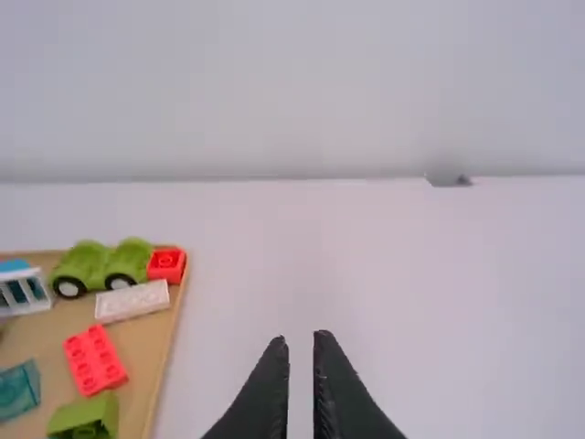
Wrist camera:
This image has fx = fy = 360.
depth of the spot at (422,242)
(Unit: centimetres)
42.6
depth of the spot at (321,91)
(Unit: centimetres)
51.7
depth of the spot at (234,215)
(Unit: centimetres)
47.4
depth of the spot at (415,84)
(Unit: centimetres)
51.6
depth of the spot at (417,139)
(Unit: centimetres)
56.2
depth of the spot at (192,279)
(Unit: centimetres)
37.4
